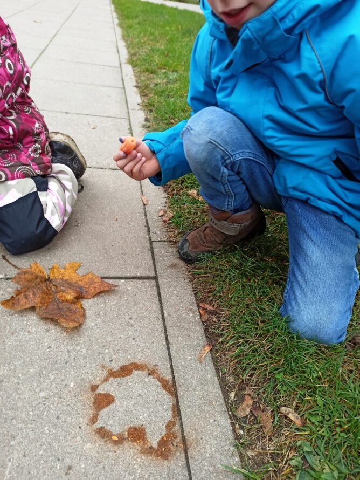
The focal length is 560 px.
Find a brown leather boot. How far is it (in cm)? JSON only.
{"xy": [222, 232], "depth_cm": 109.0}
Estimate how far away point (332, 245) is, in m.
0.98
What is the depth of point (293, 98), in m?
0.89
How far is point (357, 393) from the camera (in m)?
0.88
